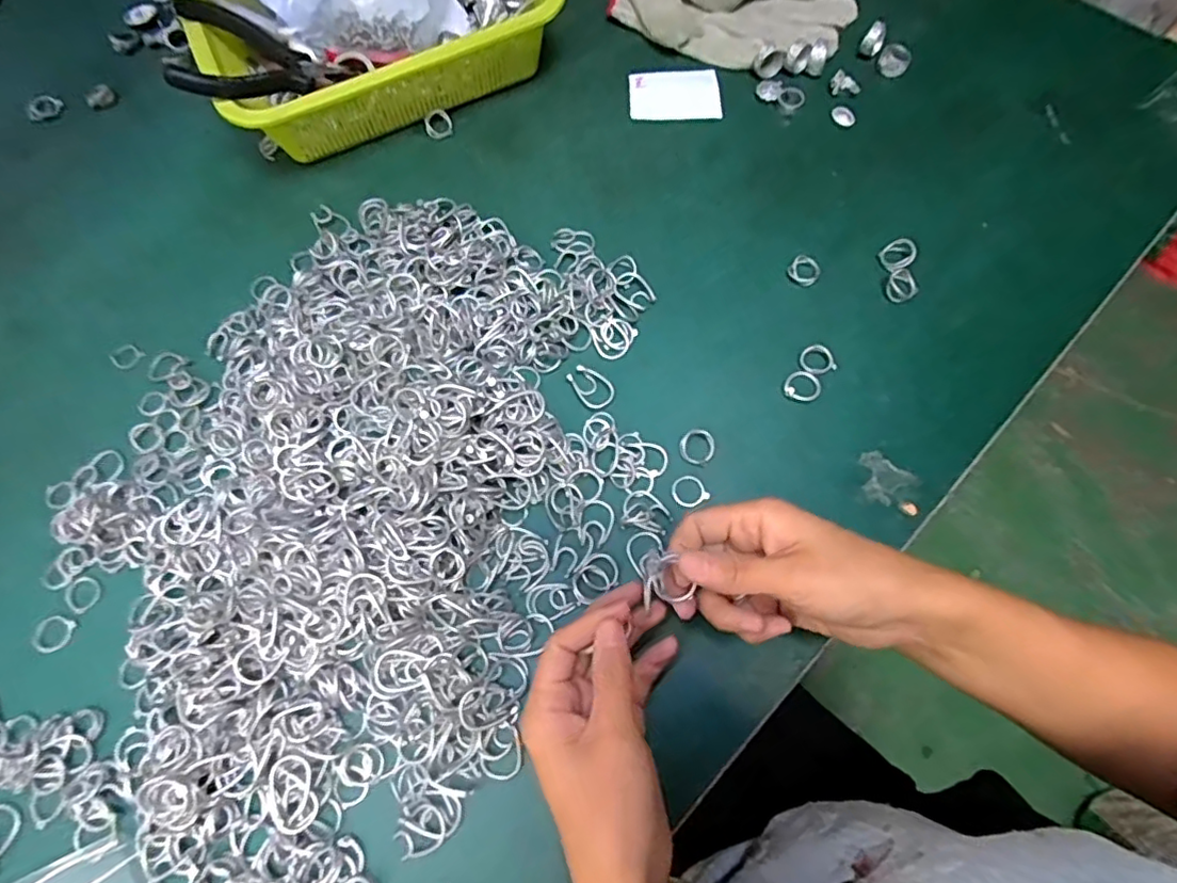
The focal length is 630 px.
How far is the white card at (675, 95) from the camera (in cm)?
52.7
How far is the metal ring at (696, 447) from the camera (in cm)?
40.9
